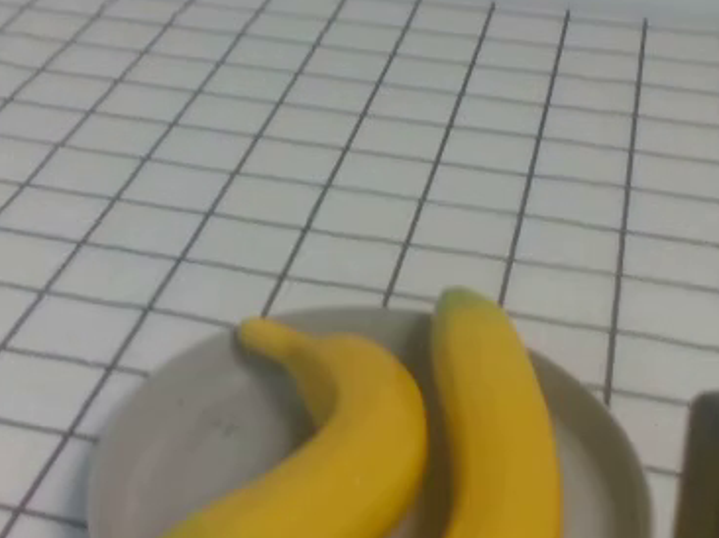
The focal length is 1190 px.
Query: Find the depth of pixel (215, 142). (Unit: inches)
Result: About 24.6 in.
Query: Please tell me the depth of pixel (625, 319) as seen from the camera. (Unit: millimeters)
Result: About 508 mm from the camera.
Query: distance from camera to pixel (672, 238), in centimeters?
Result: 55.7 cm.
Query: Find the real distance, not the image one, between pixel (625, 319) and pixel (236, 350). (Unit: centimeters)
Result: approx 16.6 cm
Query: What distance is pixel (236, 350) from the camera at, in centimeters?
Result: About 46.8 cm.
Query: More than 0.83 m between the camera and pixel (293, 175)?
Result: No.
